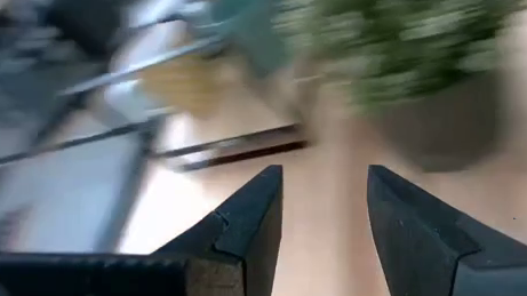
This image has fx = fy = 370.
Reaching the potted plant at (401, 7) means the fingers travel 0.05 metres to the right, 0.04 metres up and 0.13 metres forward.
